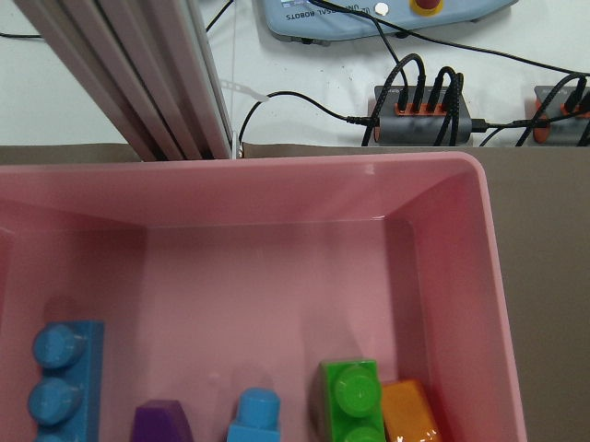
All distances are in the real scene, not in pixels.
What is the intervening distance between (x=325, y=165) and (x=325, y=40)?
1.024 feet

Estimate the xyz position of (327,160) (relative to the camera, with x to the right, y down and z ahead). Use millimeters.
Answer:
(17, -32, 231)

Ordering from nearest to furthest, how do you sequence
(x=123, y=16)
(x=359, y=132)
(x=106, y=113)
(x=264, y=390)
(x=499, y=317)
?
1. (x=123, y=16)
2. (x=499, y=317)
3. (x=106, y=113)
4. (x=264, y=390)
5. (x=359, y=132)

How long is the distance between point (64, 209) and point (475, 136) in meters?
0.39

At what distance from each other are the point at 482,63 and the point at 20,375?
535 mm

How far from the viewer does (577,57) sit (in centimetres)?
49.7

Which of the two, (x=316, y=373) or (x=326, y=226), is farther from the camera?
(x=326, y=226)

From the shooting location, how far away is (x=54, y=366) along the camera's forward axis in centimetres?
26.1

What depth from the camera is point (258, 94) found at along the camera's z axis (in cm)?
47.6

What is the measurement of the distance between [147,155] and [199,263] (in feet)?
0.28

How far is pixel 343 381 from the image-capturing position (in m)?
0.25

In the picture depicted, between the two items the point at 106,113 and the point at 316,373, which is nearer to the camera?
the point at 106,113

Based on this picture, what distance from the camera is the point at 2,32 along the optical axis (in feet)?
1.63

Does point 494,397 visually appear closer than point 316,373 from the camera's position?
Yes

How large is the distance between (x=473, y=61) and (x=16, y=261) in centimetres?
49.7

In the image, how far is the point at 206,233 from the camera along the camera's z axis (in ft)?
1.05

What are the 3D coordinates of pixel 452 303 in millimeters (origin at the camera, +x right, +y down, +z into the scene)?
(96, 52, 263)

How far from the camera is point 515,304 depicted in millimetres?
313

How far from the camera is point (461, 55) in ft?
1.62

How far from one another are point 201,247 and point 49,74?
0.32 metres

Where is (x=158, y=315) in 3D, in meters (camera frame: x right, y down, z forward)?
(-0.099, 0.068, 0.304)

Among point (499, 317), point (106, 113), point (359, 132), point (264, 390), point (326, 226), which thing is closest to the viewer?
point (499, 317)

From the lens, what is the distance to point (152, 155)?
0.945 feet
